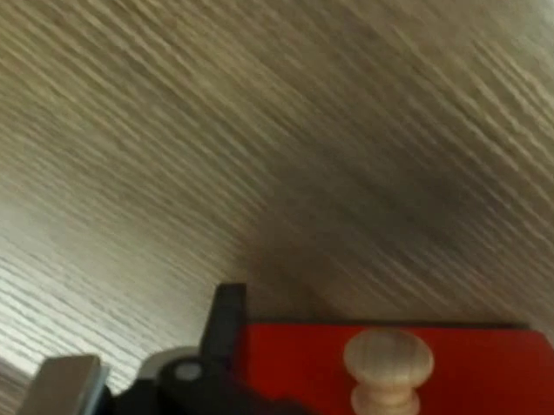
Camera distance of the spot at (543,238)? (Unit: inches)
8.0 inches.
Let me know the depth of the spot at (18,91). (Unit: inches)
8.0 inches.
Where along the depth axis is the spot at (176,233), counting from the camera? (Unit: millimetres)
215 millimetres.
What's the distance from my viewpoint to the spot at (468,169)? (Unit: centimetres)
19.7 centimetres.
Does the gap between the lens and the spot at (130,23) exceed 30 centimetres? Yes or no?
No.
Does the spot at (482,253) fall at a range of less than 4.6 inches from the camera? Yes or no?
No.
